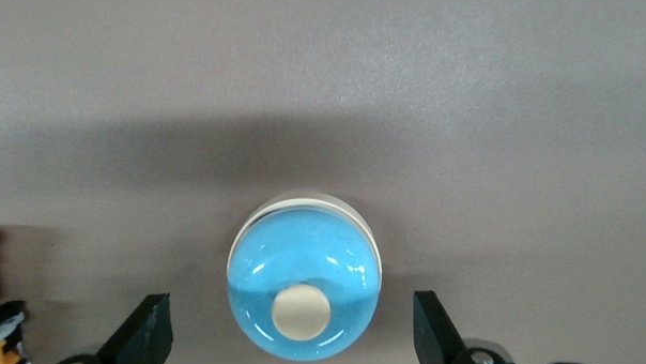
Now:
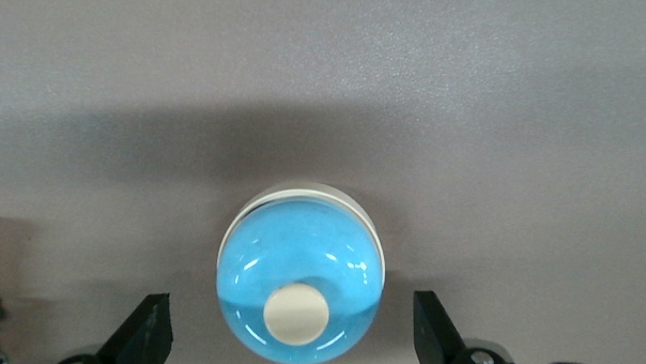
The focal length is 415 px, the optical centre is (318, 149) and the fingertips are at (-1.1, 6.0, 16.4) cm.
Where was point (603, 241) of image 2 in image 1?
[586, 244]
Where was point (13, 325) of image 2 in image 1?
[37, 327]
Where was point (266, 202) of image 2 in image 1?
[272, 211]
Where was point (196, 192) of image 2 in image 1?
[207, 201]
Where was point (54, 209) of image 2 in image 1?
[75, 217]
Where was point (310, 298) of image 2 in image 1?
[313, 298]
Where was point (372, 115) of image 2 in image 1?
[369, 130]
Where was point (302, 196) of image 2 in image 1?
[305, 205]
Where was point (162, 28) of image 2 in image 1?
[176, 51]
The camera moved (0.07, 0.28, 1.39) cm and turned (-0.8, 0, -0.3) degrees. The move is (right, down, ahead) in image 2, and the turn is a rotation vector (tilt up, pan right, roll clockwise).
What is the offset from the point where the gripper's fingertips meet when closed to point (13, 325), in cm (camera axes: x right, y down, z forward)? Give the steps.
Match in image 1: (37, 327)
Lens distortion: small
Corrected for the turn = (37, 327) rotated by (0.8, 0, 0.3) degrees = (38, 319)
Parallax in x = 38 - 13 = 25 px
Pixels from centre = 38 - 318 = -280 px
Depth = (focal length · move right - pixels from centre · move ahead) / parallax = (415 · 0.07 - (-280) · 1.39) / 25 = (29.05 - (-389.2)) / 25 = 418.25 / 25 = 16.7 cm
Right of the camera ≈ -12.4 cm
Down from the camera ≈ 7.2 cm
Offset = (right, down, depth) - fingertips = (-12.4, 7.2, 16.7) - (-1.1, 6.0, 16.4) = (-11.3, 1.2, 0.3) cm
Would the fingertips close on that exact spot? no
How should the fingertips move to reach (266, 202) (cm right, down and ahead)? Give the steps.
Match in image 1: (272, 211)
Lens distortion: small
Corrected for the turn = (272, 211) rotated by (0.8, 0, 0.3) degrees = (272, 205)
Parallax in x = 272 - 266 = 6 px, too small to triangulate
Depth by eye ≈ 15.3 cm
Right of the camera = (x - centre x) · depth / focal length = (266 - 318) · 15.3 / 415 = -1.9 cm
Down from the camera = (y - centre y) · depth / focal length = (202 - 149) · 15.3 / 415 = 2.0 cm
Offset = (right, down, depth) - fingertips = (-1.9, 2.0, 15.3) - (-1.1, 6.0, 16.4) = (-0.8, -4.0, -1.1) cm
Would the fingertips close on that exact spot? no
